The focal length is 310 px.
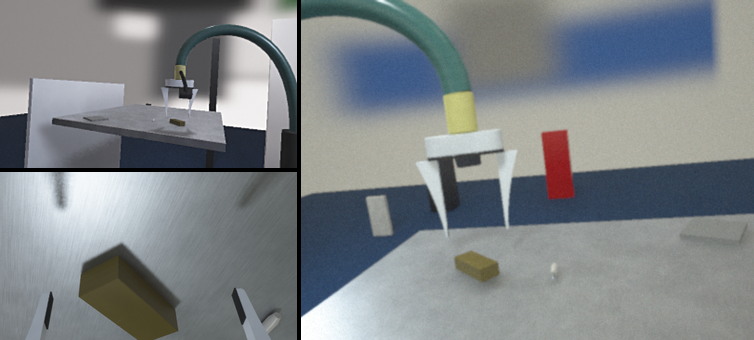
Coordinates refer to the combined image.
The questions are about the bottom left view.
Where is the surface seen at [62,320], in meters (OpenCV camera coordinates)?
(-0.065, 0.049, 0.234)

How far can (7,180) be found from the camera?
14.7 centimetres

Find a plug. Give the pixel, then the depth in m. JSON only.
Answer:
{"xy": [271, 321], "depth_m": 0.239}

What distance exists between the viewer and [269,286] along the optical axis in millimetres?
219

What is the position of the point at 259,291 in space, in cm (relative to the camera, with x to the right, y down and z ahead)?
(7.6, 2.4, 22.2)

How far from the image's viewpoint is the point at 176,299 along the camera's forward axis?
0.733 ft

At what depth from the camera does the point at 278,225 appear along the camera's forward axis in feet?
0.59

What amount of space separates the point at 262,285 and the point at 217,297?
0.03m

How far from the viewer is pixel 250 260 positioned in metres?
0.20

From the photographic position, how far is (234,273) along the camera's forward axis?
20.7 cm

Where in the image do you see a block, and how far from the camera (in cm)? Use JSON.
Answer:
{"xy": [127, 300], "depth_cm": 19.0}

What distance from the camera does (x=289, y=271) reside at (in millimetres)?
209

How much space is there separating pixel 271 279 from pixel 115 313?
10.5cm

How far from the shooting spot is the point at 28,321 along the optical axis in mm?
232
